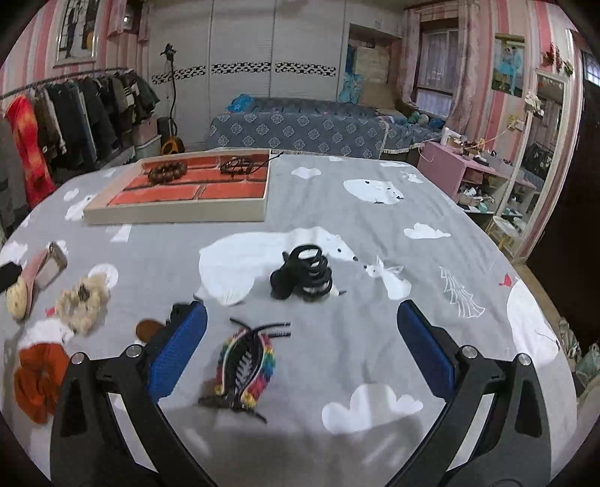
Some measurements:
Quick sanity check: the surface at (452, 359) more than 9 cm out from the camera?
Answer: No
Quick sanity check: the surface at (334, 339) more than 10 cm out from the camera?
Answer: Yes
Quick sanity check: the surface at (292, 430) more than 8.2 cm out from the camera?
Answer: Yes
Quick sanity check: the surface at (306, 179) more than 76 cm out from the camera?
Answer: No
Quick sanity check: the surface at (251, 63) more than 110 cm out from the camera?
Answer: Yes
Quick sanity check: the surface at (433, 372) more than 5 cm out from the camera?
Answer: Yes
